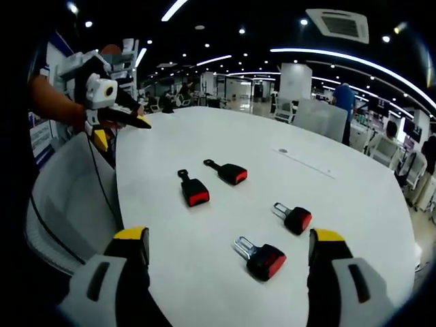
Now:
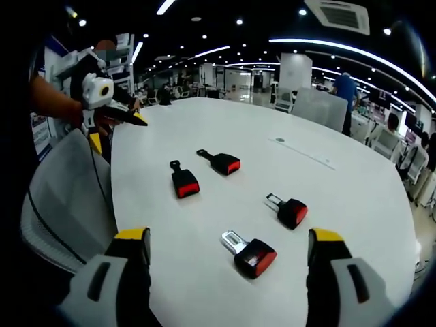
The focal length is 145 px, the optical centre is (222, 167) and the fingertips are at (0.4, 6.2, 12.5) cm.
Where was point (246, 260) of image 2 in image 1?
[259, 264]
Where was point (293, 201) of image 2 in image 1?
[299, 209]
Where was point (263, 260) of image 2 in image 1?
[275, 263]
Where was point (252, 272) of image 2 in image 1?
[264, 274]
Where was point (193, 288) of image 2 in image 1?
[207, 292]
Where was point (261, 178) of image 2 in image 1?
[267, 187]
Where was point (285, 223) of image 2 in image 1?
[291, 229]
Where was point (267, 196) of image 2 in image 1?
[274, 205]
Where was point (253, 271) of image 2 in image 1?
[266, 273]
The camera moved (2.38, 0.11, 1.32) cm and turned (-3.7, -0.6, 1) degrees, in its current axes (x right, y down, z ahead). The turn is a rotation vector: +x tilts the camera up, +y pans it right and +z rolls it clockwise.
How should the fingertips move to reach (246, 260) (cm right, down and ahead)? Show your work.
Match in image 1: (259, 264)
Lens distortion: too large to triangulate
Depth ≈ 16.1 cm
Right of the camera ≈ 3.2 cm
Down from the camera ≈ 12.3 cm
Offset = (right, down, depth) - fingertips = (3.2, 12.3, 16.1) - (0.4, 6.2, 12.5) = (2.8, 6.1, 3.6) cm
Between the fingers? no
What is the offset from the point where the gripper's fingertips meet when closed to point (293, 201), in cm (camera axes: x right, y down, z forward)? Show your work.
Match in image 1: (299, 209)
Lens distortion: too large to triangulate
Depth ≈ 24.2 cm
Right of the camera ≈ 13.3 cm
Down from the camera ≈ 6.4 cm
Offset = (right, down, depth) - fingertips = (13.3, 6.4, 24.2) - (0.4, 6.2, 12.5) = (12.9, 0.2, 11.7) cm
Between the fingers? no
